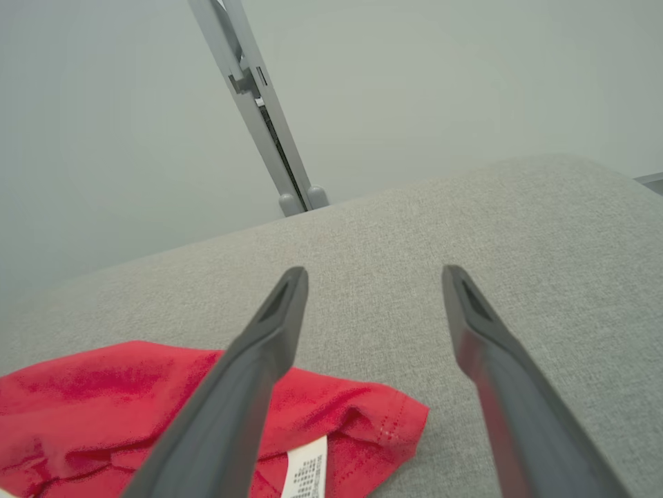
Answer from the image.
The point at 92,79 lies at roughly sixty-eight centimetres from the camera.
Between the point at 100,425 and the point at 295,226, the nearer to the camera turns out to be the point at 100,425.
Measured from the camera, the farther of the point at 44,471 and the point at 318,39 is the point at 318,39.
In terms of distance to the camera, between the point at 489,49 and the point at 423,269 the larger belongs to the point at 489,49.
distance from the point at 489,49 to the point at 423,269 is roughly fifty-five centimetres
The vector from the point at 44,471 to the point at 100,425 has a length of five centimetres.
